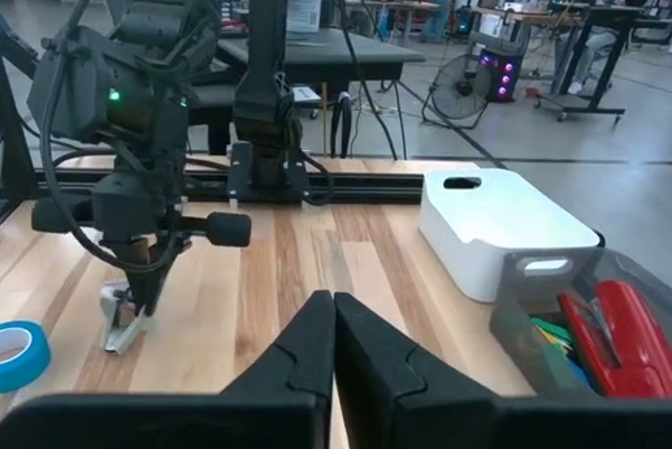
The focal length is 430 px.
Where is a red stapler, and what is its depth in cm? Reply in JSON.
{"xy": [623, 345], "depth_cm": 36.3}
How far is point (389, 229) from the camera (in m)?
0.602
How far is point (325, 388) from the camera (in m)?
0.062
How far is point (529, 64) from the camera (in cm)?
474.0
